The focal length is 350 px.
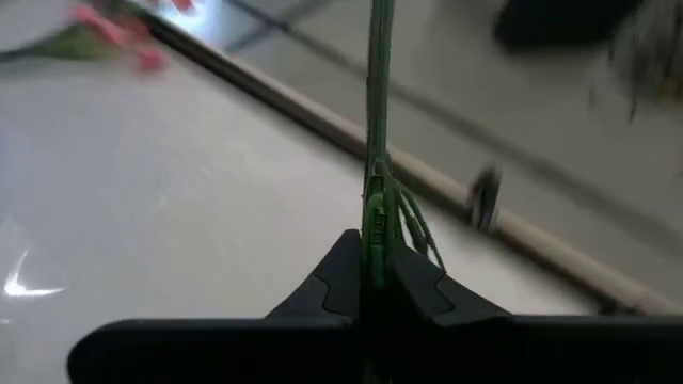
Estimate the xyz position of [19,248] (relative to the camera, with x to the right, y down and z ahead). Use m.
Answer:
(-0.295, 0.052, 0.312)

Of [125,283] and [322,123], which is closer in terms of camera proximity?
[125,283]

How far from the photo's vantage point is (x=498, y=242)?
0.379m

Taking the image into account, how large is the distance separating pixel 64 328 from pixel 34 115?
0.262 m

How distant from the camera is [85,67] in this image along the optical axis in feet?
1.467

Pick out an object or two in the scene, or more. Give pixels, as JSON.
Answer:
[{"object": "thin green stem", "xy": [376, 160]}]

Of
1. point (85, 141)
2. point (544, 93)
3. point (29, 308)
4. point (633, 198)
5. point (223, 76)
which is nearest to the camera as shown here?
point (29, 308)

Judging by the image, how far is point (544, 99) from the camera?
5.567ft

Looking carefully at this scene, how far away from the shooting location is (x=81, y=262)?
312mm

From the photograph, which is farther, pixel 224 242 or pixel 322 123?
pixel 322 123

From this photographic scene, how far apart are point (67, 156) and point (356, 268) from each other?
0.424 metres

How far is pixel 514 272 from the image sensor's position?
0.364m

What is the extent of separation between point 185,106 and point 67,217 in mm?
179

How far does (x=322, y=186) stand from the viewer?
393 millimetres

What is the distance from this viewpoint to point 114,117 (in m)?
0.407

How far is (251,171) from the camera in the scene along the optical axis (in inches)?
15.41

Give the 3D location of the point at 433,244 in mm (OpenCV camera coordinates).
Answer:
(93, 54, 348)

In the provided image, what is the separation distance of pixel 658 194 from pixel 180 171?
187.9 cm
